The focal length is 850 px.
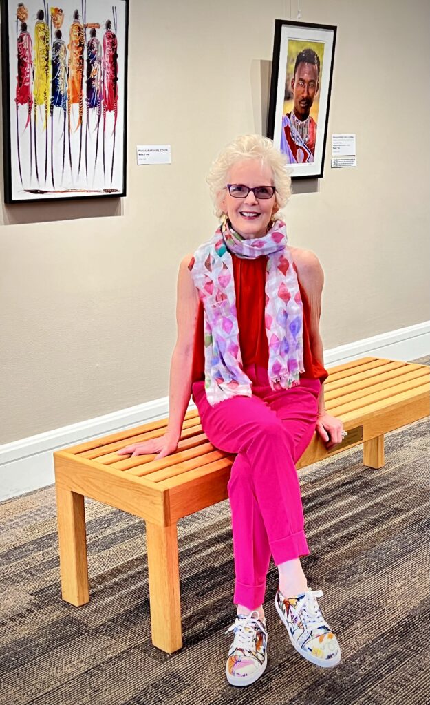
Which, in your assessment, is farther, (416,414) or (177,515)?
(416,414)

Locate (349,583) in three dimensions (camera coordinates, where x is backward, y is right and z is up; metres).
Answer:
(-2.86, 0.45, -0.77)

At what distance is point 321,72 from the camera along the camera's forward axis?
187 inches

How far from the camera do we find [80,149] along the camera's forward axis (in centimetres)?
369

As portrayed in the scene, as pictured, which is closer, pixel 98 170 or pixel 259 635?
pixel 259 635

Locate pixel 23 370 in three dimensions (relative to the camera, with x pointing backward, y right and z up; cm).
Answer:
(-372, -83, -8)

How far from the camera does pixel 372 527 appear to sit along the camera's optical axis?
3305 mm

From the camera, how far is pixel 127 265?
4066 mm

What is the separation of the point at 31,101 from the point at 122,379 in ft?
4.50

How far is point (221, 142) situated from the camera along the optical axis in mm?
4410

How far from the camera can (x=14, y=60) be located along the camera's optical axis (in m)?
3.37

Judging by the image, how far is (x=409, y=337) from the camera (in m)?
5.96

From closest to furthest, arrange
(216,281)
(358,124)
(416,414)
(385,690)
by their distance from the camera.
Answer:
(385,690) < (216,281) < (416,414) < (358,124)

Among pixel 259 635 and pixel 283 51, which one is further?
pixel 283 51

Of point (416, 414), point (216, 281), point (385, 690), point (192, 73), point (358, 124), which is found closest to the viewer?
point (385, 690)

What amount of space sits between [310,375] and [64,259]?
4.74 ft

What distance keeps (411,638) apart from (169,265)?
2.33m

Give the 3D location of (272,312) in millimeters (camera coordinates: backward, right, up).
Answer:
(-2707, 181, 127)

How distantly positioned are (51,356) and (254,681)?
75.9 inches

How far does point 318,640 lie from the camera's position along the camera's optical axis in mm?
2318

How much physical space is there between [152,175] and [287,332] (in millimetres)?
1681

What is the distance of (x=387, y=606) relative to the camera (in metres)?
2.69

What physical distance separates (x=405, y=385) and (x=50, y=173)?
1.72m
